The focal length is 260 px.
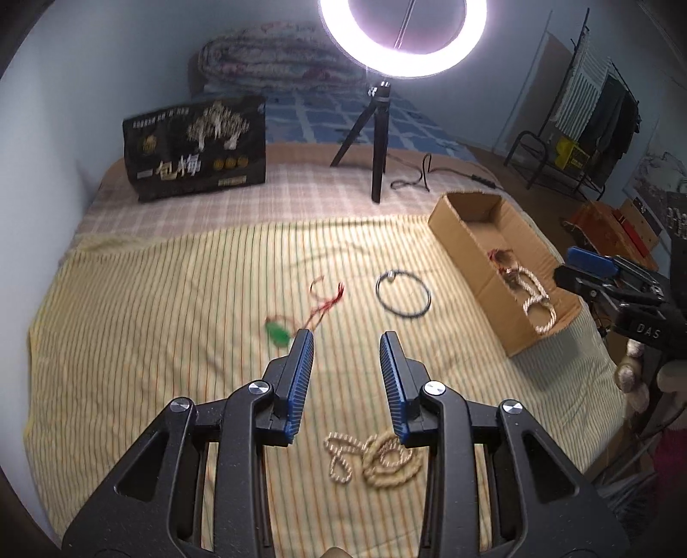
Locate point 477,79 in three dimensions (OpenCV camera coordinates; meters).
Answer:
(0.953, -1.379, 1.345)

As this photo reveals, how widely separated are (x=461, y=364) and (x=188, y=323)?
305 mm

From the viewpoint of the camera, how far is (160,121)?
27.6 centimetres

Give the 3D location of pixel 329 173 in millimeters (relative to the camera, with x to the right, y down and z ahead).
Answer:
(-29, -183, 469)

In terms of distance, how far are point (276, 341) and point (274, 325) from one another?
1.8 cm

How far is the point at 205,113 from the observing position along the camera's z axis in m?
0.30

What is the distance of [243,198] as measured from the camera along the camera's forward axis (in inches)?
15.00

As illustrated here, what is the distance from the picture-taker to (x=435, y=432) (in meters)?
0.06

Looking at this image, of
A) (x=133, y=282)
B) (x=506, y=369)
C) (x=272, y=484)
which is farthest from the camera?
(x=506, y=369)

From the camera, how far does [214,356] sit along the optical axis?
22.9 centimetres

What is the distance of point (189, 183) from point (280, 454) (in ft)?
1.28

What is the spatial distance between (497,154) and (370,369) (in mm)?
2316

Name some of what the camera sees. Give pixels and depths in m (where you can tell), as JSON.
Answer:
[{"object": "black ring bangle", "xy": [402, 295]}, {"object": "green pendant", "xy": [278, 333], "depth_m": 0.259}, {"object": "open cardboard box", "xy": [467, 240], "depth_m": 0.327}, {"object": "pearl necklace", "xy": [537, 301]}, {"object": "coiled beige bead necklace", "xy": [373, 459]}, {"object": "brown bracelet", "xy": [500, 257]}]

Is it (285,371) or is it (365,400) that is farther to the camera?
(365,400)

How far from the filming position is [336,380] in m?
0.24

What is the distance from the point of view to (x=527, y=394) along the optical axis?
253mm

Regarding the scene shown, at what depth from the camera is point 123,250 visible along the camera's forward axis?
10.65 inches

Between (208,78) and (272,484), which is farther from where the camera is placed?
(208,78)
